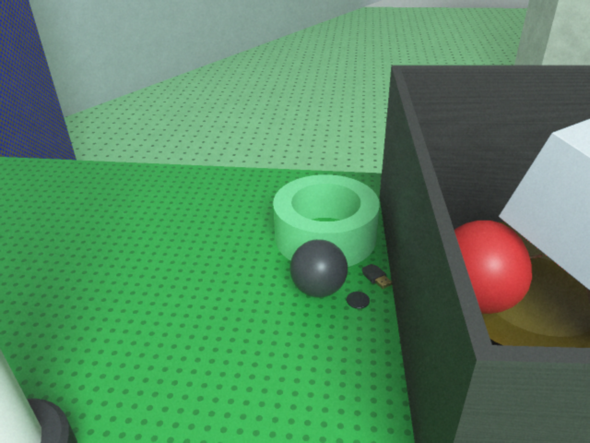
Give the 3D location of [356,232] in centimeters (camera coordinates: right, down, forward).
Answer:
(6.2, 1.1, 52.5)

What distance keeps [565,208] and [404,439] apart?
211 mm

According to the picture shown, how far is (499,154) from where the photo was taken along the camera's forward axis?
1.978 feet

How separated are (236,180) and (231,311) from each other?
0.808 ft

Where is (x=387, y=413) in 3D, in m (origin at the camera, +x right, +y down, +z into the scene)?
(0.073, 0.150, 0.404)

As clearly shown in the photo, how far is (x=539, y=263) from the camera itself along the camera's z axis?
535mm

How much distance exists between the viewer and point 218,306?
50.3cm

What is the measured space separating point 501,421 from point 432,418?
0.230 feet

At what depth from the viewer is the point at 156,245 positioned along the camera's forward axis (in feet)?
1.919

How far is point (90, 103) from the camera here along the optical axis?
286.0 centimetres

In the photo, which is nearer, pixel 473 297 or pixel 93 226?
pixel 473 297

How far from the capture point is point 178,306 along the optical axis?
0.504 meters

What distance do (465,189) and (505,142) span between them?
2.88 inches

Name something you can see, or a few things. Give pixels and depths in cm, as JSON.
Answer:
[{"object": "ball", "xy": [318, 268], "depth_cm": 47.5}]

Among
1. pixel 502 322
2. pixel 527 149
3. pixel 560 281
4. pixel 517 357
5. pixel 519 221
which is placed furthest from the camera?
pixel 527 149

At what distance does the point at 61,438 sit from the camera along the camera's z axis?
354mm

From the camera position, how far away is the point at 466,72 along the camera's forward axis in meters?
0.549

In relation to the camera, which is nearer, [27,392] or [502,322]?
[27,392]
